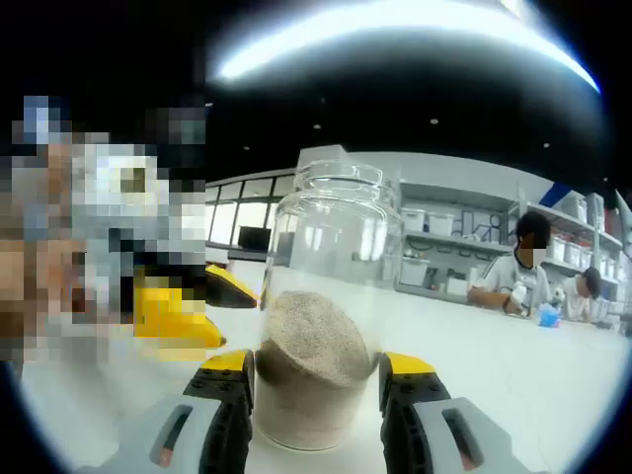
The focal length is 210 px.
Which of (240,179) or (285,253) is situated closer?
(285,253)

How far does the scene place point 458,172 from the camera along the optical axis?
2.20 m

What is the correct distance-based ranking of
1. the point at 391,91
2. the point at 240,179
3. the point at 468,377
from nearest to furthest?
the point at 468,377
the point at 391,91
the point at 240,179

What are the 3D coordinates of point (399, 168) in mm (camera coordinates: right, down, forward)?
(1158, -1208, 2584)

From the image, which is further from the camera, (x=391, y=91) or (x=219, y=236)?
(x=219, y=236)

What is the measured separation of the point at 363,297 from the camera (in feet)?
0.28

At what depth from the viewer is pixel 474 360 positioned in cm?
23.5

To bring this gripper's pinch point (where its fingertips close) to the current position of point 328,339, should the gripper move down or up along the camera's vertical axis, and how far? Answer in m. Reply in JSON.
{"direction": "up", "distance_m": 0.021}

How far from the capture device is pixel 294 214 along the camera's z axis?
0.09m

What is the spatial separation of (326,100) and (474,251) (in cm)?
255.3

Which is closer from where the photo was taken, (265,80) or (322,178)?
(322,178)

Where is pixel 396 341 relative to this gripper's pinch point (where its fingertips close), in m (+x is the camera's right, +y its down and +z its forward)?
(0.128, 0.094, 0.197)

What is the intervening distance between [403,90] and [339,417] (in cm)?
243.6

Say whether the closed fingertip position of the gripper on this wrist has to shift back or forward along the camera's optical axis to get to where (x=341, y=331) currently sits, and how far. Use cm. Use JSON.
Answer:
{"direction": "back", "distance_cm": 4.5}

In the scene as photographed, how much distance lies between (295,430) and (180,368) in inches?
5.13

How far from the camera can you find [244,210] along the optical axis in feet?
14.98

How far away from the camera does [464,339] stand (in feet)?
1.12

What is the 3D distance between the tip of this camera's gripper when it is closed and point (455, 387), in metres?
0.18

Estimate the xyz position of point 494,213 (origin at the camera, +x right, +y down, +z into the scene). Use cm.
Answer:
(226.5, -52.7, 191.9)

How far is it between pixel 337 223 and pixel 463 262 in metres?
2.73

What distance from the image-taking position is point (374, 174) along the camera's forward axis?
0.292 feet

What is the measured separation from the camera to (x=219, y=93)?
189.1 cm

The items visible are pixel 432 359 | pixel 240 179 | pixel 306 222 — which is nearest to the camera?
pixel 306 222

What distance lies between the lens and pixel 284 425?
8.3 cm

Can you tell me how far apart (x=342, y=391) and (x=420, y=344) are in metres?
0.30

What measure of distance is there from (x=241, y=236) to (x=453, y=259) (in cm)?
390.7

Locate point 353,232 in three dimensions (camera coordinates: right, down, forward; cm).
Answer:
(1.5, -0.9, 8.2)
